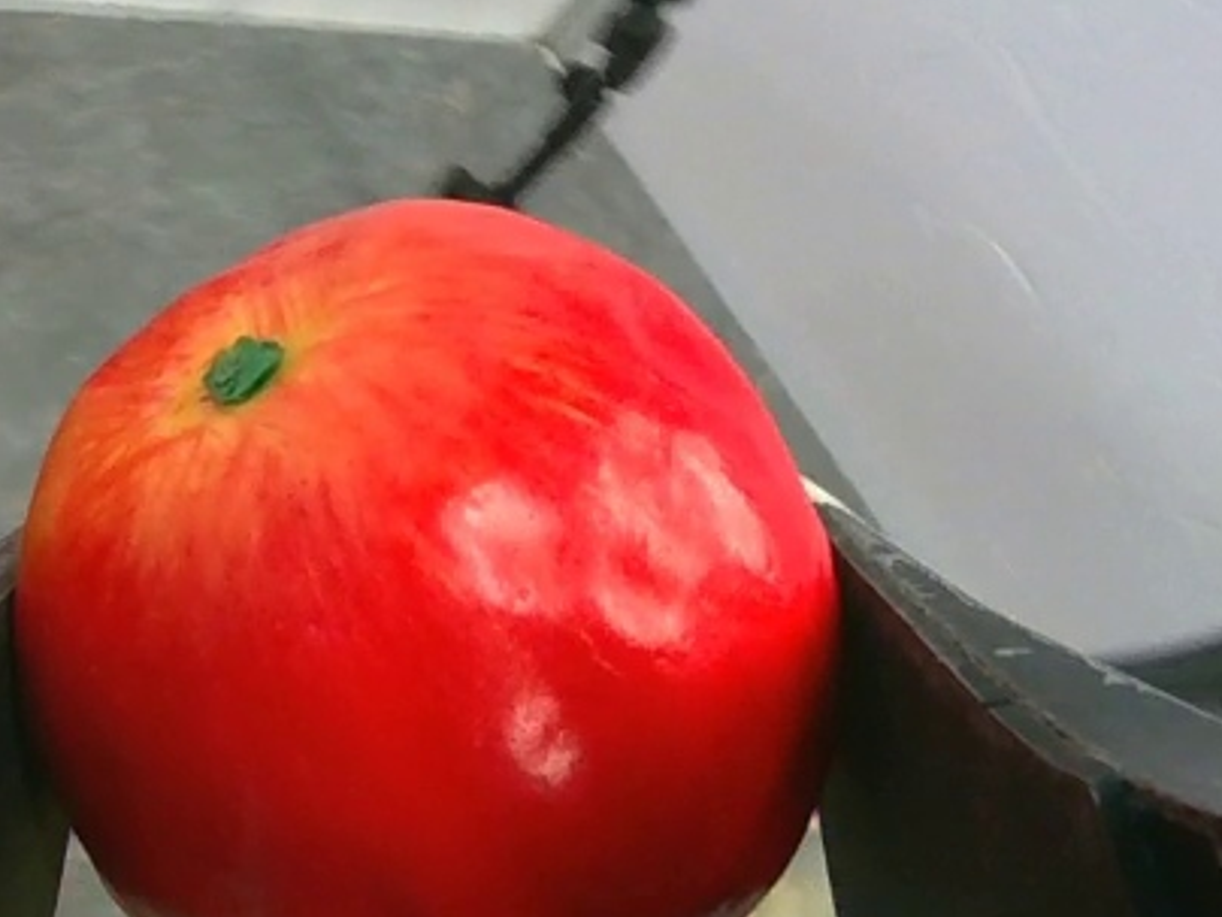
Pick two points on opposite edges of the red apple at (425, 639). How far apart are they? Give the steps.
True size ≈ 6.8 cm
Edge pixels: (73, 816), (790, 457)
Size in pixels = √((790 − 73)² + (816 − 457)²) = 802 px
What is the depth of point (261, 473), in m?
0.099
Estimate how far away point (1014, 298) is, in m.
0.847
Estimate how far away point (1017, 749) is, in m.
0.084
